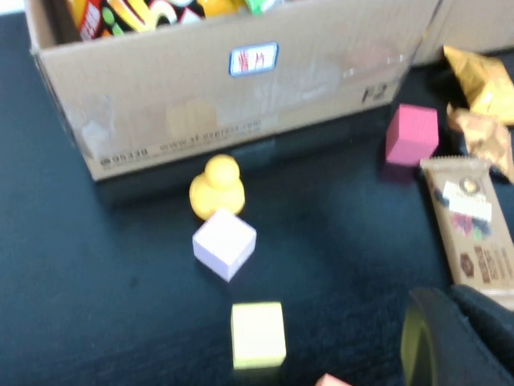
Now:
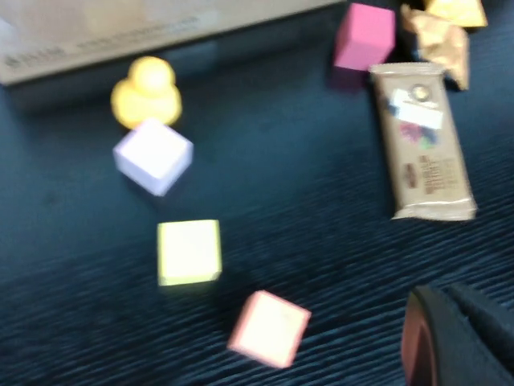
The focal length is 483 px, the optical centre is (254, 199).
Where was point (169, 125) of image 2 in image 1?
[237, 214]
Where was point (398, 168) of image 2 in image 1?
[455, 257]
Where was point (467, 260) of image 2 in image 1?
out of view
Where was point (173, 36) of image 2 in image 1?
[241, 137]
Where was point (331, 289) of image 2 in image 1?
[394, 376]
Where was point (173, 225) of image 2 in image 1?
[243, 307]
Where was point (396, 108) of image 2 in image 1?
[448, 201]
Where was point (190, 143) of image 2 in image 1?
[255, 231]
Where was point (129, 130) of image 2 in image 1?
[205, 220]
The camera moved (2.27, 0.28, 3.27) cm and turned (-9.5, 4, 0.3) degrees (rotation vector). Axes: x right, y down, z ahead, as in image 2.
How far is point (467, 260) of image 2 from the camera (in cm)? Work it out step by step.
Same point in image 1: out of view, so can't triangulate
Depth ≈ 38.1 cm
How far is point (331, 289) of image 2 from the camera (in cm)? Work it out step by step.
Same point in image 1: (394, 376)
Lens distortion: small
With the camera's turn undone = (394, 376) rotated by (9.5, -4, -0.3) degrees = (353, 287)
Disparity in x = 353 - 331 = 22 px
Pixels from centre = 353 - 254 = 99 px
Depth = (focal length × move right - pixels from centre × move ahead) / disparity = (483 × 2.27 - 99 × 3.27) / 22 = (1096.41 - 323.73) / 22 = 772.68 / 22 = 35.1 cm
